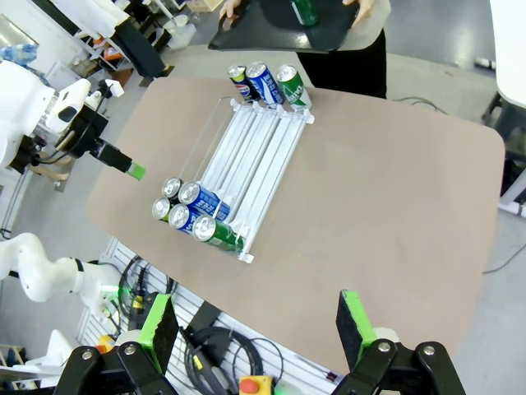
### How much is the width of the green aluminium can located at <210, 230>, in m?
I'd estimate 0.046 m.

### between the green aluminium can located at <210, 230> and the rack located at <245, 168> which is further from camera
The rack lies farther out.

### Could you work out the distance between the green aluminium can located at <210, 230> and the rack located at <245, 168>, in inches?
About 9.3 in apart.

